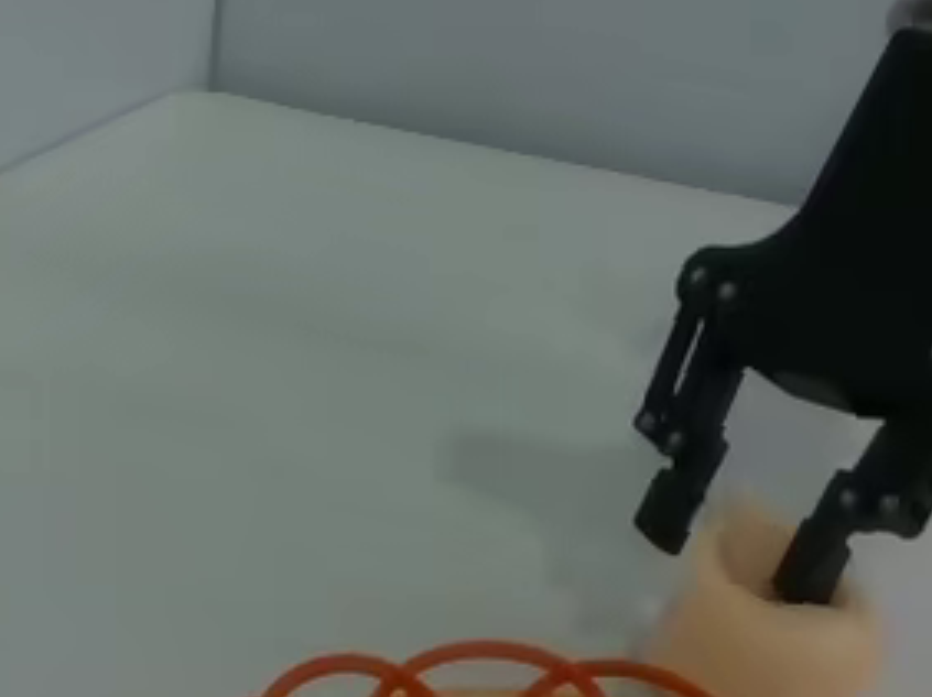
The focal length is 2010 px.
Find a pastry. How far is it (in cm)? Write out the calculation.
Pixel: (775, 649)
Endpoints: (685, 576), (875, 676)
Size in the image = √((875 − 685)² + (676 − 576)²) = 215 px
Actual size ≈ 4.6 cm
Depth = focal length × actual size ÷ size in the image = 2010 × 4.6 ÷ 215 = 43.0 cm
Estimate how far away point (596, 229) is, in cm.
79.5
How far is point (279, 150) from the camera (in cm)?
85.4
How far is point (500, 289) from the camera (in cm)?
72.4
